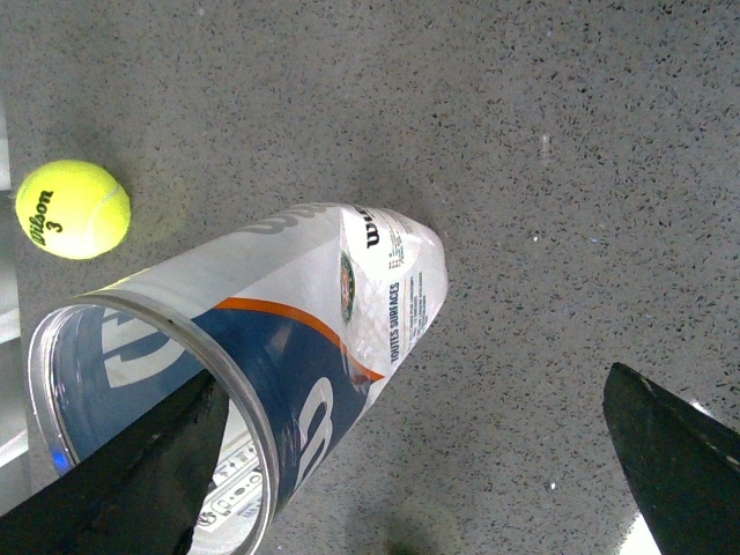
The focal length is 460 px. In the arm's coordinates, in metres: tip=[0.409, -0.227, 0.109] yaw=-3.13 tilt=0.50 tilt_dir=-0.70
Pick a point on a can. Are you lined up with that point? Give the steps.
Can: at (304, 305)
Where the gripper would land: (504, 262)
Error right in the picture ≈ -0.035 m
Error up in the picture ≈ 0.009 m (as if seen from straight overhead; perspective puts the point's pixel below the landing spot)
Picture right, in the arm's axes = (cos(yaw), sin(yaw)) = (cos(-3.13), sin(-3.13)) = (-1.000, -0.012)
Picture up, in the arm's axes = (-sin(yaw), cos(yaw)) = (0.012, -1.000)
Move = error right * picture right + error up * picture up = -0.035 * (-1.000, -0.012) + 0.009 * (0.012, -1.000) = (0.035, -0.009) m
Target = tip + move = (0.409, -0.227) + (0.035, -0.009) = (0.444, -0.236) m
Length of the move = sqrt(0.035^2 + (-0.009)^2) = 0.036 m
Lined up (within 0.02 m)? 0.036 >= 0.02, so no
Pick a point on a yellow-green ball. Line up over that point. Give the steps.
Yellow-green ball: at (73, 208)
Where the gripper would land: (504, 262)
Error right in the picture ≈ -0.275 m
Error up in the picture ≈ 0.023 m
Picture right, in the arm's axes = (cos(yaw), sin(yaw)) = (cos(-3.13), sin(-3.13)) = (-1.000, -0.012)
Picture up, in the arm's axes = (-sin(yaw), cos(yaw)) = (0.012, -1.000)
Move = error right * picture right + error up * picture up = -0.275 * (-1.000, -0.012) + 0.023 * (0.012, -1.000) = (0.275, -0.020) m
Target = tip + move = (0.409, -0.227) + (0.275, -0.020) = (0.684, -0.247) m
Length of the move = sqrt(0.275^2 + (-0.020)^2) = 0.276 m
Already lined up (within 0.02 m)? 0.276 >= 0.02, so no
